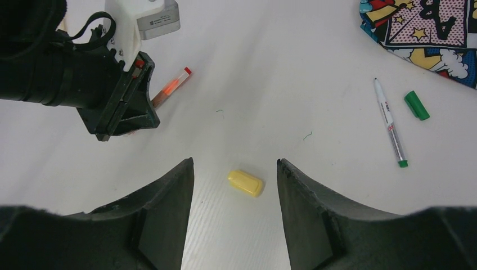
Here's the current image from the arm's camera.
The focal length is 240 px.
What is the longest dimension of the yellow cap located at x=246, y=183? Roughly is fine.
5 cm.

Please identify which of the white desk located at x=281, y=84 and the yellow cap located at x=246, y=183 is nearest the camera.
The yellow cap.

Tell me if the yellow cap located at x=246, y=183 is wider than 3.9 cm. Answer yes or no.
No.

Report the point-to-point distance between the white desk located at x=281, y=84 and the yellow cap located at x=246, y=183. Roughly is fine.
16 cm.

